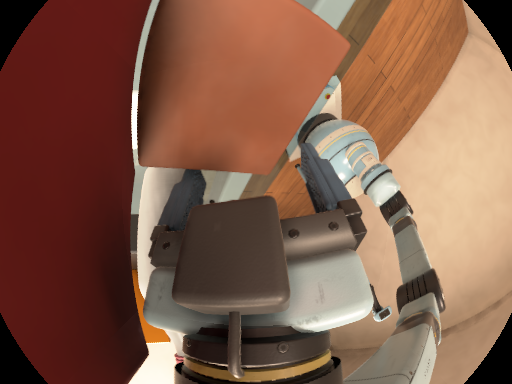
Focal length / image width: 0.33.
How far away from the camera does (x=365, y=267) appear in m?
2.48

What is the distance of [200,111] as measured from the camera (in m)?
0.09

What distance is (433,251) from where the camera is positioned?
1420 mm

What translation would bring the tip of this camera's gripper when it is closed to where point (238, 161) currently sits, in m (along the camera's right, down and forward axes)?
(-0.009, 0.001, -0.019)

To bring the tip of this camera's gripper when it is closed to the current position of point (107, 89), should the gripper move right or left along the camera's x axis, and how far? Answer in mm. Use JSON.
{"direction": "left", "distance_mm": 39}

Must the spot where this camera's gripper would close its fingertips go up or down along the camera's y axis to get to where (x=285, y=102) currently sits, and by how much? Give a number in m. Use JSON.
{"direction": "up", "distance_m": 0.035}

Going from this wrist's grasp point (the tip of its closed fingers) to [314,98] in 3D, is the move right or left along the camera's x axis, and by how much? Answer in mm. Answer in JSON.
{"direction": "right", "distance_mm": 48}

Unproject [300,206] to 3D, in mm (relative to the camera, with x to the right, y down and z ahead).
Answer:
(705, 230, 2632)

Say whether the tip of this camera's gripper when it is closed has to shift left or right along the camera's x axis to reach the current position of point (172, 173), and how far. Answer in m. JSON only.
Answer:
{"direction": "left", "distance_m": 0.083}

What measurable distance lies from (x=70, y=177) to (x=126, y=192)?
0.06 meters

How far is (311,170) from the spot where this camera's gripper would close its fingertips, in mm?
62

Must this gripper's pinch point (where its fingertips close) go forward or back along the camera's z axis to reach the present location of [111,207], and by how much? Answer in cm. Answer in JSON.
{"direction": "back", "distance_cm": 10.9}

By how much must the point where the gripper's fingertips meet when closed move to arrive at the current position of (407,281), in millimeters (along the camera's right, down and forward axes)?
(383, 249, 106)

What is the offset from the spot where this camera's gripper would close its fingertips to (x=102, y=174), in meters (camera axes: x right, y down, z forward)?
(-0.043, 0.020, -0.118)

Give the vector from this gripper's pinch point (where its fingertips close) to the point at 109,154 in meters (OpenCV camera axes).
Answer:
(-0.047, 0.012, -0.112)

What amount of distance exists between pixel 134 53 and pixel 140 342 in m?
0.12

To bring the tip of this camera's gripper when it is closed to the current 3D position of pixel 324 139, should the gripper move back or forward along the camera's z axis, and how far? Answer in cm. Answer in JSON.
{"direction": "forward", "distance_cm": 69.8}

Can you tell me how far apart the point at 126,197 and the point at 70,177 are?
63mm

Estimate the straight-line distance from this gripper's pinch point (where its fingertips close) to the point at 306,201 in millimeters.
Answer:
2530

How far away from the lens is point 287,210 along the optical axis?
2.60 meters
